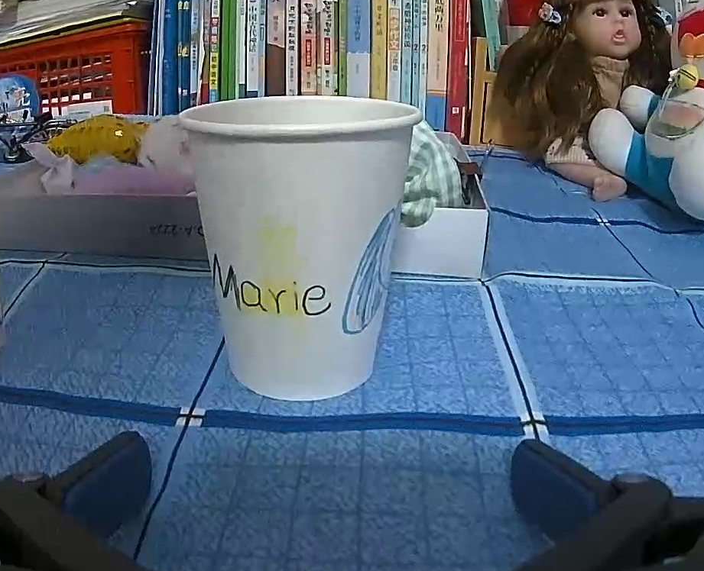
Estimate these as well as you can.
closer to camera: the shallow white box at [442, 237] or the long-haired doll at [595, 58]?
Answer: the shallow white box
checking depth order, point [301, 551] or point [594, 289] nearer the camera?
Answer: point [301, 551]
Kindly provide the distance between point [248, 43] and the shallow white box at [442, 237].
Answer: 17.5 inches
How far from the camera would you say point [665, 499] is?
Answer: 3.0 inches
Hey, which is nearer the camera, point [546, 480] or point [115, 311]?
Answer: point [546, 480]
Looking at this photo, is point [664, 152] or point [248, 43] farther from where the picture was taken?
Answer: point [248, 43]
